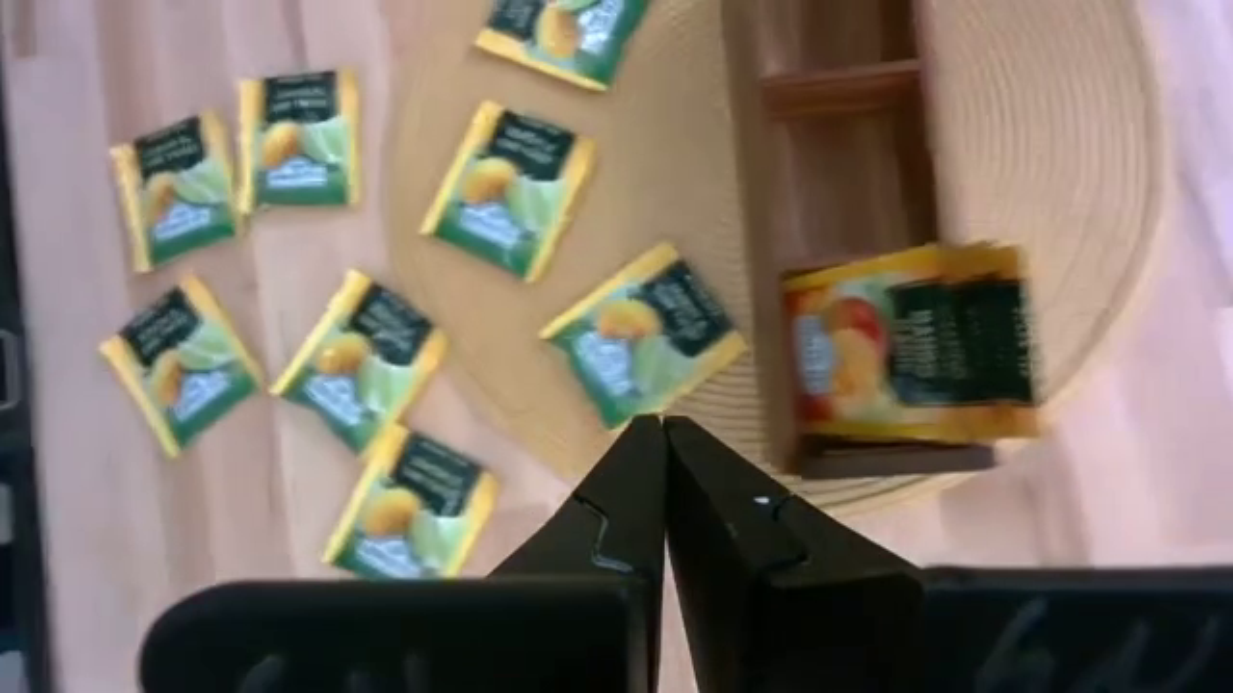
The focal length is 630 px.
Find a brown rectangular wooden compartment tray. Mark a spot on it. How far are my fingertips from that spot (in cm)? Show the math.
Where the fingertips would meet: at (673, 448), depth ≈ 10.9 cm
Brown rectangular wooden compartment tray: at (844, 114), depth ≈ 28.8 cm
Ahead = object depth - fingertip depth = 28.8 - 10.9 = 17.9 cm
Right of the fingertips ≈ 9.7 cm
Down from the fingertips ≈ -12.3 cm
Distance = √(ahead² + right² + down²) = √(17.9² + 9.7² + (-12.3)²) = 23.8 cm
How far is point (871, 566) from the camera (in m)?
0.060
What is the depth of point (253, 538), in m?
0.316
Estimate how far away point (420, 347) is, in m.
0.312
